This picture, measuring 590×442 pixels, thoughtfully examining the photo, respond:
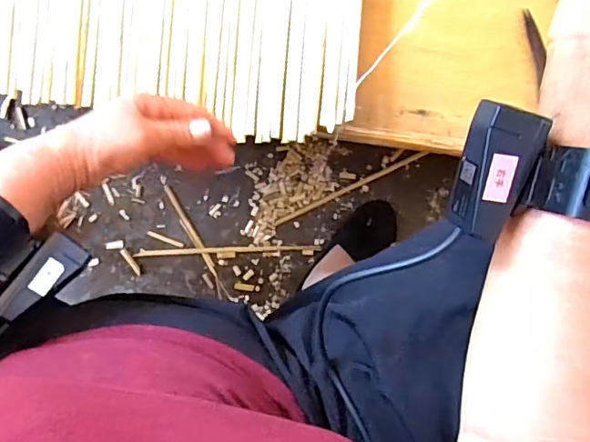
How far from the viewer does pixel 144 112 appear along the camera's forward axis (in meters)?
0.394

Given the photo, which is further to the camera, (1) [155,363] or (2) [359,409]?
(2) [359,409]

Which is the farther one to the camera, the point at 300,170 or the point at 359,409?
the point at 300,170

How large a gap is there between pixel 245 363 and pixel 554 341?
0.672 ft

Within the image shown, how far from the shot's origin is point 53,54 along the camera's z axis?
0.479 m

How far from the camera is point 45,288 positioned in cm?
35.6

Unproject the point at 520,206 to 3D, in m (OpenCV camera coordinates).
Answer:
(0.121, -0.008, 0.274)

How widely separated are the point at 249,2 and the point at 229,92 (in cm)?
8.9

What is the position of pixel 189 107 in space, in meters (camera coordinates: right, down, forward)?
(-0.086, -0.092, 0.417)

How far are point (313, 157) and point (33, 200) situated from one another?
18.13 inches

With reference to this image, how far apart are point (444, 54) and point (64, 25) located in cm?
36.9

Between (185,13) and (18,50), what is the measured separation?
158 mm

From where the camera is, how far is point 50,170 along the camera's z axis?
0.363 meters

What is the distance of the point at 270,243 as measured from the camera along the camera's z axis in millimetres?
752

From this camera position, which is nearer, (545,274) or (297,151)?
(545,274)

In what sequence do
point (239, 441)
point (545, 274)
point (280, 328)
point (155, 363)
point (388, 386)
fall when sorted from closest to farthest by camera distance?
point (239, 441)
point (545, 274)
point (155, 363)
point (388, 386)
point (280, 328)

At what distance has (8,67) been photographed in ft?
1.567

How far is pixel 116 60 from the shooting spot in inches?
19.12

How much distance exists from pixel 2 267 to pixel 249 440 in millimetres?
219

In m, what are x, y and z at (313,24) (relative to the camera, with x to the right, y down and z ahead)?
(0.018, -0.186, 0.483)

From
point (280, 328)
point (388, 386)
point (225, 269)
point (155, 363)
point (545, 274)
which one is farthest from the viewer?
point (225, 269)

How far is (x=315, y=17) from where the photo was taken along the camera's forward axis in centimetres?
48.4

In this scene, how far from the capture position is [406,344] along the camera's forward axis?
0.358m
